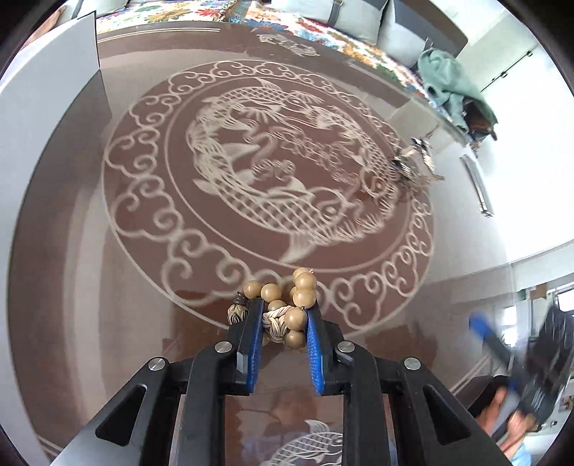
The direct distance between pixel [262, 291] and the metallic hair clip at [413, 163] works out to eleven inches.
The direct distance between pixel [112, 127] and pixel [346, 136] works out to nine inches.
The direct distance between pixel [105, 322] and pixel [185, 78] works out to nine inches.
